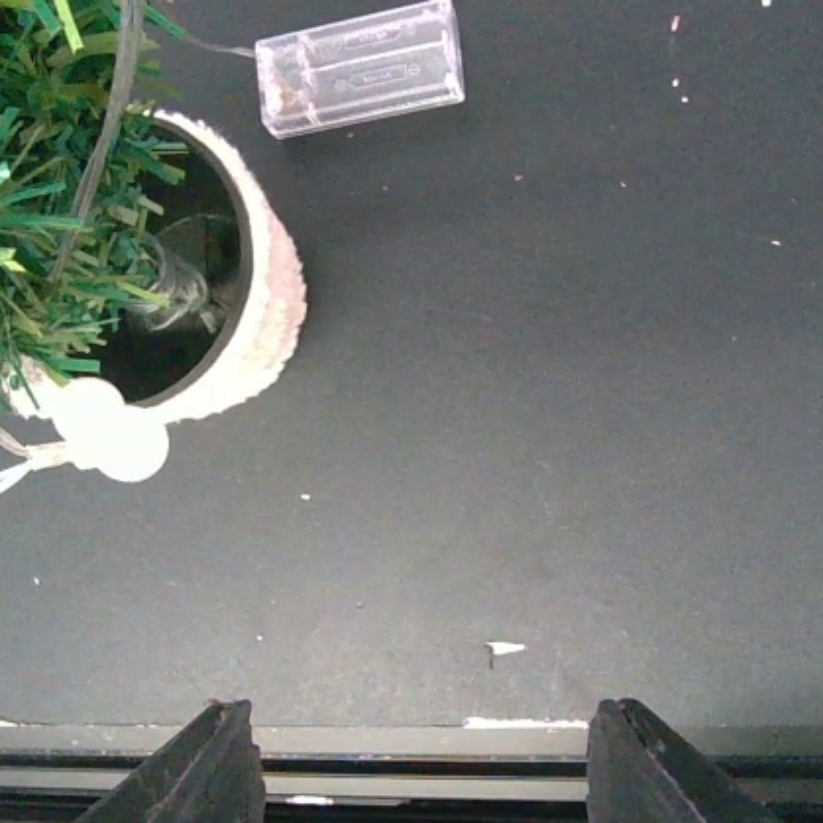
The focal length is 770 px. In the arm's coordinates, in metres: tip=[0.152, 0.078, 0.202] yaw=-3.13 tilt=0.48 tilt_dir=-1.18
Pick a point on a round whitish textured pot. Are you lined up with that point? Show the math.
Round whitish textured pot: pixel (256, 342)
Going straight down, the gripper lands at: (522, 559)
Error right in the picture ~ -0.082 m
Error up in the picture ~ 0.076 m
Picture right, in the arm's axes = (cos(yaw), sin(yaw)) = (cos(-3.13), sin(-3.13)) = (-1.000, -0.012)
Picture up, in the arm's axes = (-sin(yaw), cos(yaw)) = (0.012, -1.000)
Move = error right * picture right + error up * picture up = -0.082 * (-1.000, -0.012) + 0.076 * (0.012, -1.000) = (0.083, -0.075) m
New position = tip + move = (0.152, 0.078) + (0.083, -0.075) = (0.235, 0.003) m
Distance to move = sqrt(0.083**2 + (-0.075)**2) = 0.112 m
Lined up (within 0.02 m)? 0.112 >= 0.02, so no
